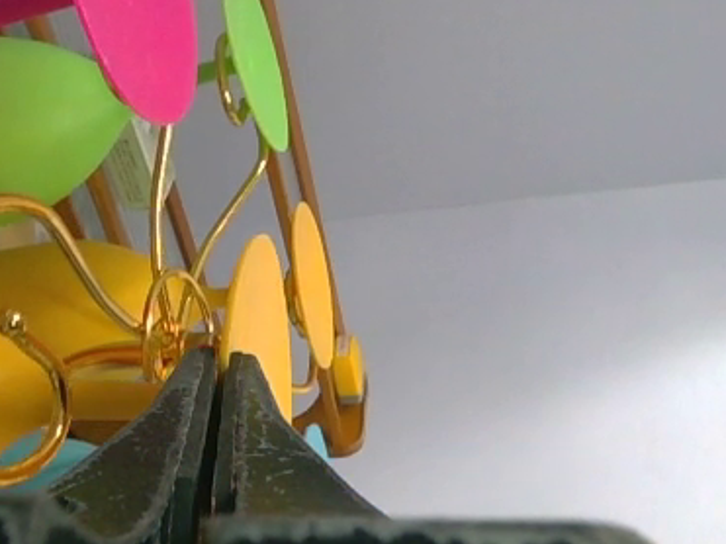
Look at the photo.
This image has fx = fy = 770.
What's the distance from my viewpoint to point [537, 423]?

Looks like 95.2 centimetres.

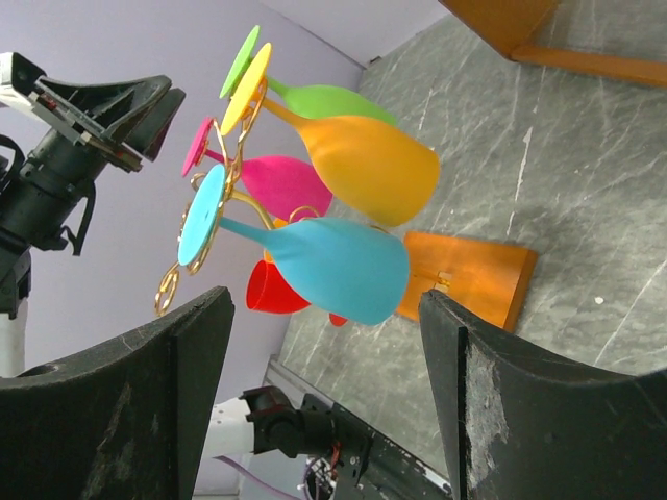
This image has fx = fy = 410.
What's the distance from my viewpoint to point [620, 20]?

Looks like 45.1 centimetres.

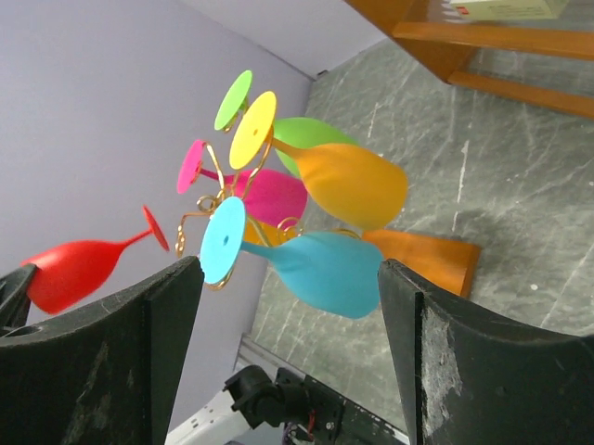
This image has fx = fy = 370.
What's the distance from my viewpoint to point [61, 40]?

Looks like 70.0 centimetres.

